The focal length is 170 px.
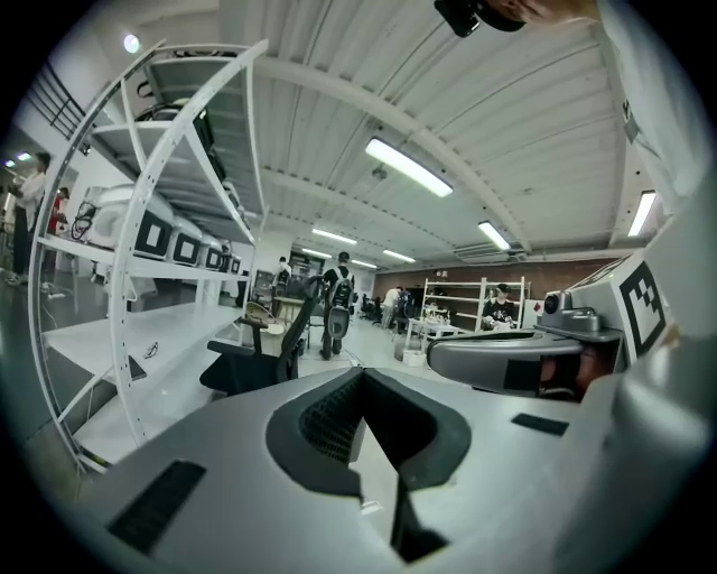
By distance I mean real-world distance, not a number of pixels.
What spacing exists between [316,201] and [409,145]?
7.669ft

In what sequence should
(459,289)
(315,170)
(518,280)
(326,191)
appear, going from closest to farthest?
(315,170)
(326,191)
(518,280)
(459,289)

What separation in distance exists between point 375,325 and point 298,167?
4.561 metres

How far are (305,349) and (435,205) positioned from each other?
11.084ft

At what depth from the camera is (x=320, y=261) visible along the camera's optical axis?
539.2 cm

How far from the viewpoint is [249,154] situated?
2.777 ft

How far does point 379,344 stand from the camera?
3.597 m

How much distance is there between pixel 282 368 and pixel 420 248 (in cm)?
488.9

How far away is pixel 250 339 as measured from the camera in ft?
7.806

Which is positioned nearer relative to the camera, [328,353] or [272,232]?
[328,353]

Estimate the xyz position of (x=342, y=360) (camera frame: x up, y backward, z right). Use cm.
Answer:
(-118.0, -250.8, -28.7)

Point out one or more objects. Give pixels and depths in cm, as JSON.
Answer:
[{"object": "chair", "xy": [260, 355], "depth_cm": 116.2}]

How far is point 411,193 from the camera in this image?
258.4 centimetres

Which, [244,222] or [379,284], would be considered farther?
[379,284]

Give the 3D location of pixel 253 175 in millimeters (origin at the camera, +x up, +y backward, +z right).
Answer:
(887, -1095, -863)

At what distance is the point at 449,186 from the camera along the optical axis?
1767mm

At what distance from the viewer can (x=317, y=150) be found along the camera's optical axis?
77.11 inches

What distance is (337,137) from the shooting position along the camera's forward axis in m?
1.695
